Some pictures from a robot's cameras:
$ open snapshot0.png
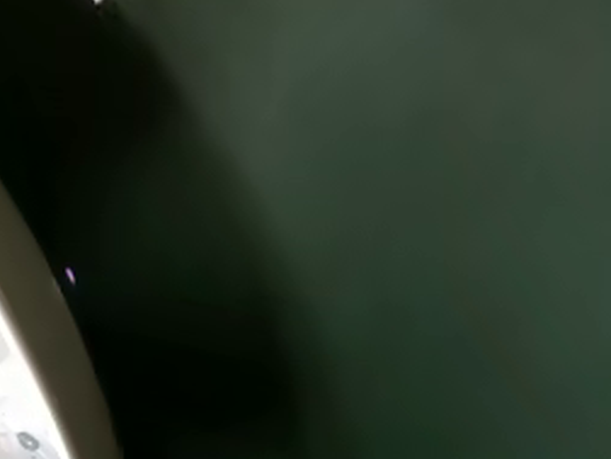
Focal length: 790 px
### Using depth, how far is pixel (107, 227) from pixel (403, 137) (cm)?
about 3.0 cm

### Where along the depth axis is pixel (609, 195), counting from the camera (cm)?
about 7.0 cm

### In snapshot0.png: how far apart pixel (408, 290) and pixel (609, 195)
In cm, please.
about 1.8 cm

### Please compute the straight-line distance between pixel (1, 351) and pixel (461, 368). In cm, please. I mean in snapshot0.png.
about 5.0 cm

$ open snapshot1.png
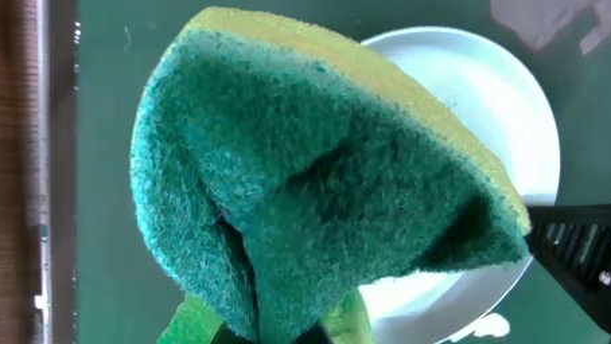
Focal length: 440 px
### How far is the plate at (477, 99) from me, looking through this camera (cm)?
about 24.9 cm

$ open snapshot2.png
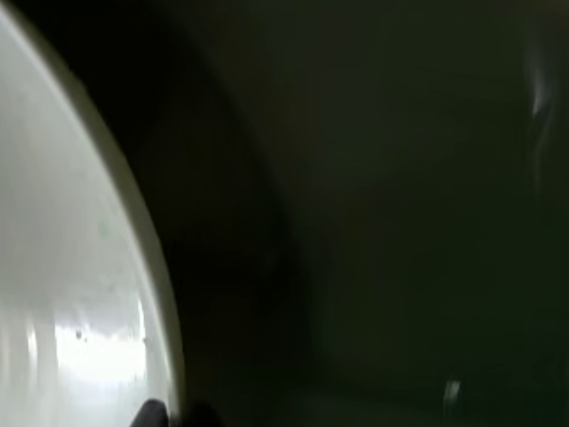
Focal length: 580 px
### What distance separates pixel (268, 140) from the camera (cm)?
about 9.5 cm

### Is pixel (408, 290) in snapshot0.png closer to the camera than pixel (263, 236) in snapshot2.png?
yes

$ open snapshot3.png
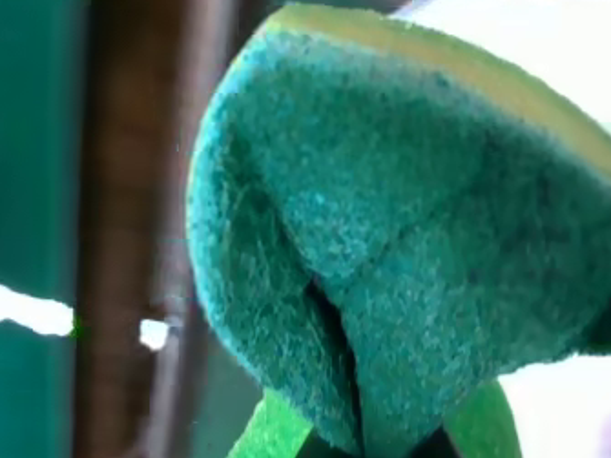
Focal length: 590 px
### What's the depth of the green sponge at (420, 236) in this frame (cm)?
about 6.8 cm

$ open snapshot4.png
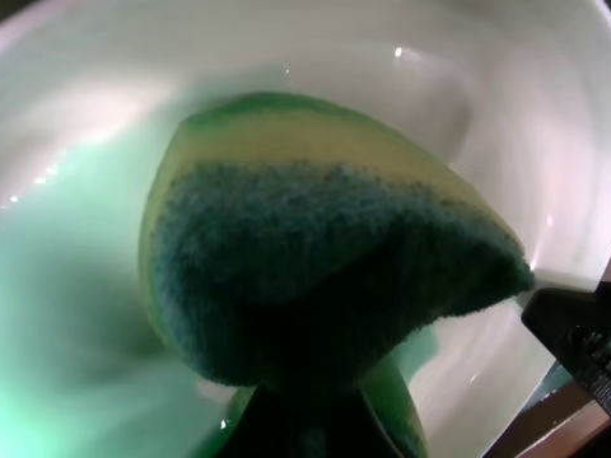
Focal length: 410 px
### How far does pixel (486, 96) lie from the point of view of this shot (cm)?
about 10.4 cm

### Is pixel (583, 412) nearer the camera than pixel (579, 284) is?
no

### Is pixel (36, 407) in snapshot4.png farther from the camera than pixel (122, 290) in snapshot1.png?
no

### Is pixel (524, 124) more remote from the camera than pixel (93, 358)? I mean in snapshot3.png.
no

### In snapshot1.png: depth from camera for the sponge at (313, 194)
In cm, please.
about 7.2 cm

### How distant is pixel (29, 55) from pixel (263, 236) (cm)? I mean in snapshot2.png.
about 5.4 cm

